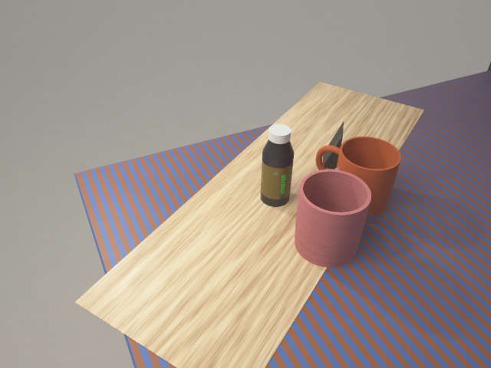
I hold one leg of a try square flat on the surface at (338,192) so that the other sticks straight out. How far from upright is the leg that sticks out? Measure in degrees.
89
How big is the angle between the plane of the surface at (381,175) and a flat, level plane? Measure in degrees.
90
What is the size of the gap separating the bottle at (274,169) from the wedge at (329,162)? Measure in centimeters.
9
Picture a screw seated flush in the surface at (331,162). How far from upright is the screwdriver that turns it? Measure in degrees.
90
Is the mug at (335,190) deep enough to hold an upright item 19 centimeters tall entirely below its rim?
nope
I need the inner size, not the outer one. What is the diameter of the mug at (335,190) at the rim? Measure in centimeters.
8
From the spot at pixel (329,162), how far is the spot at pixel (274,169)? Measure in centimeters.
15
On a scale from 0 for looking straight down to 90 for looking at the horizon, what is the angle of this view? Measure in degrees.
51
